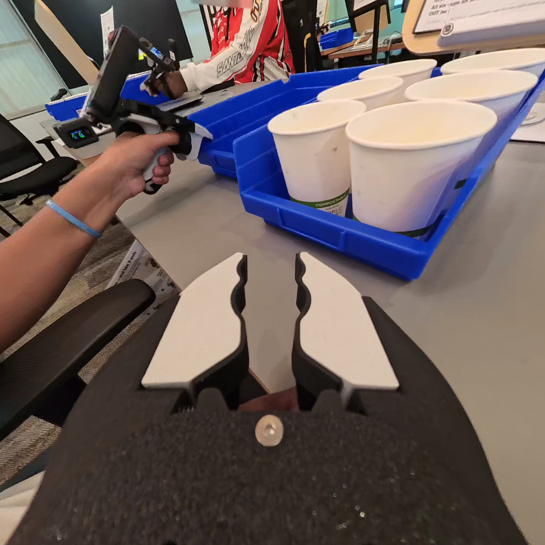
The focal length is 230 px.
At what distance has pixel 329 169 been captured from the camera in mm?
213

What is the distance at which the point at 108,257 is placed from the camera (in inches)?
67.26

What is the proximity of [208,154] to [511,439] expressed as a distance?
1.572ft

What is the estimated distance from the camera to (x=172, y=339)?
7.4cm

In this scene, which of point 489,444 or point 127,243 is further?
point 127,243

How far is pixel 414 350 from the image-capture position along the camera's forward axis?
7.2cm

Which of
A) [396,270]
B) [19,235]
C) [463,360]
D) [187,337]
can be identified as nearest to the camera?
[187,337]

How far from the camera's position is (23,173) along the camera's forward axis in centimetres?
314.7

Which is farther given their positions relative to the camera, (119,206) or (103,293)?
(119,206)

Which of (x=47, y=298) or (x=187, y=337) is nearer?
(x=187, y=337)

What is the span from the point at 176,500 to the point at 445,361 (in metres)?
0.176

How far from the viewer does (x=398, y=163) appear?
0.148 meters

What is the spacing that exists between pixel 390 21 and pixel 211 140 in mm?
2734

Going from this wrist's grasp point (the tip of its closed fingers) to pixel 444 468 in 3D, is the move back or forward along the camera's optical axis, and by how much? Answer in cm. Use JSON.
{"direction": "back", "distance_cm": 9.6}

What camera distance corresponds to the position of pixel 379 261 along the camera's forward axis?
189 mm

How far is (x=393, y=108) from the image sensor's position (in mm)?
181

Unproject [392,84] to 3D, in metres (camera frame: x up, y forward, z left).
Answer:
(0.199, 0.241, -0.127)

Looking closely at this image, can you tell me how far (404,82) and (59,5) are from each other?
4.021 meters

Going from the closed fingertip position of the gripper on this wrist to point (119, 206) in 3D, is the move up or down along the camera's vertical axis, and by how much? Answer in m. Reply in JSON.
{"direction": "up", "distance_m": 0.092}

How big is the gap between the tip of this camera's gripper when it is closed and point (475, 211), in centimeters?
25.1

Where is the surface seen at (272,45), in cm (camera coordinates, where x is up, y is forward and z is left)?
(108.9, 109.7, 0.2)

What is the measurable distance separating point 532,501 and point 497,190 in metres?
0.294

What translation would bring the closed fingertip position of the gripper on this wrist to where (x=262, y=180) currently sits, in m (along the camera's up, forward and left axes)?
(0.104, 0.138, 0.011)

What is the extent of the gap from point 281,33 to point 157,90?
66.1 cm

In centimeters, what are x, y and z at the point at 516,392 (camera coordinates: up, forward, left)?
(-7.1, 13.5, -14.4)

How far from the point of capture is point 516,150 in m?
0.318

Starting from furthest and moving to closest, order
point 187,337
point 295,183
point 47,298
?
point 47,298
point 295,183
point 187,337
